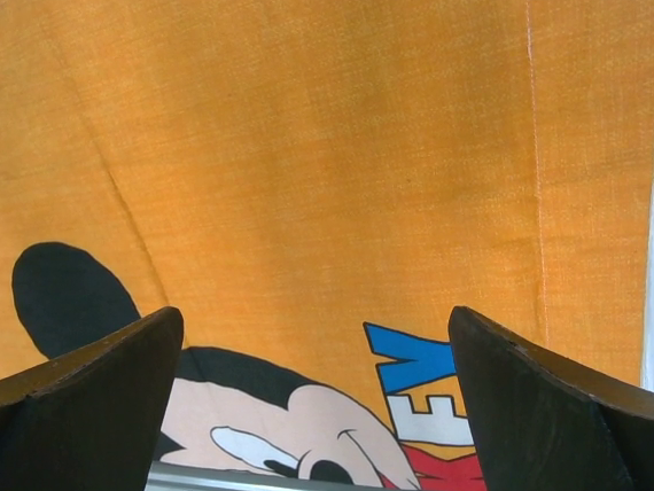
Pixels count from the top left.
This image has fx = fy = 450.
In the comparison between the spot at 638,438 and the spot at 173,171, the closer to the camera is the spot at 638,438.
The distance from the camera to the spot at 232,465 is 382 mm.
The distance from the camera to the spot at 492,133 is 200 mm.
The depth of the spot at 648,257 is 204 mm.
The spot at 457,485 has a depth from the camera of 310 mm.
